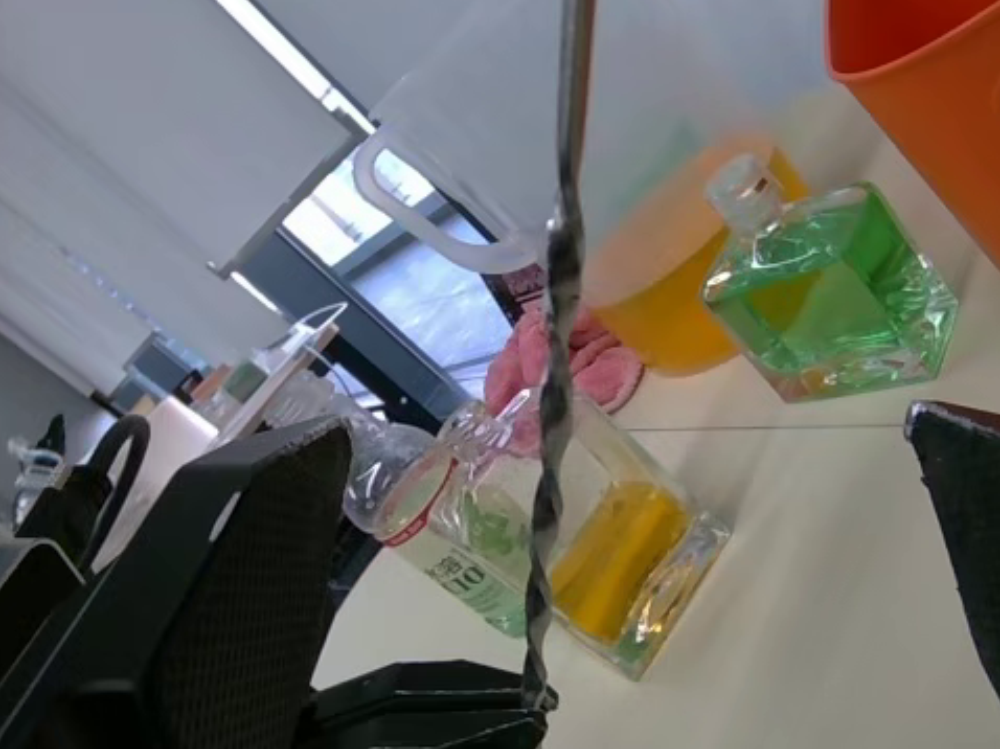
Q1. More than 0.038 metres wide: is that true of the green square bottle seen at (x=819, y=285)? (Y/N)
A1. Y

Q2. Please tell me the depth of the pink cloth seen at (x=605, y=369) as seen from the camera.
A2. 0.614 metres

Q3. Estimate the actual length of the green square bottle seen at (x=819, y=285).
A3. 0.133 metres

